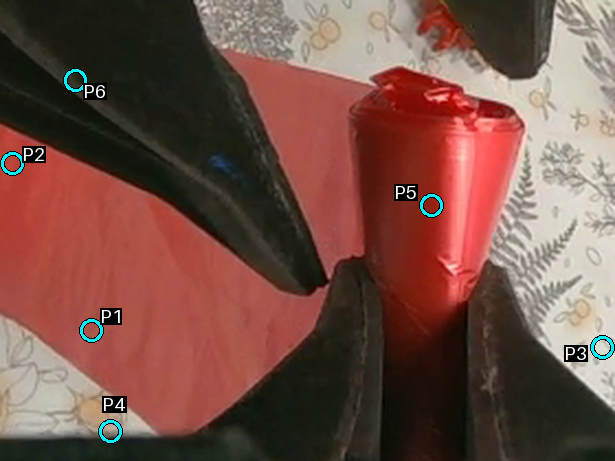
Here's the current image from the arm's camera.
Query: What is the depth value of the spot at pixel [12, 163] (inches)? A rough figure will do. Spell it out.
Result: fourteen inches
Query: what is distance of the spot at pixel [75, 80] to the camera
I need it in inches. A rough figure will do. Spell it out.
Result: four inches
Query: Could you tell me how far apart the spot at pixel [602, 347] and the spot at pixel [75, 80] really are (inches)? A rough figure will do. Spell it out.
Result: fifteen inches
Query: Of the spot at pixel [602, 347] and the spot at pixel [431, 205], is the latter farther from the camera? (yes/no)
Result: no
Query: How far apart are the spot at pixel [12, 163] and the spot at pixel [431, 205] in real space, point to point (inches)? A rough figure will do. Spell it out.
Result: eleven inches
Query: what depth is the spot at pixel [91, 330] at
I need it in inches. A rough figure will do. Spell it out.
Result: fourteen inches
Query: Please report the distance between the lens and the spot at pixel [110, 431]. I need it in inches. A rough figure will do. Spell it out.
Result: fifteen inches
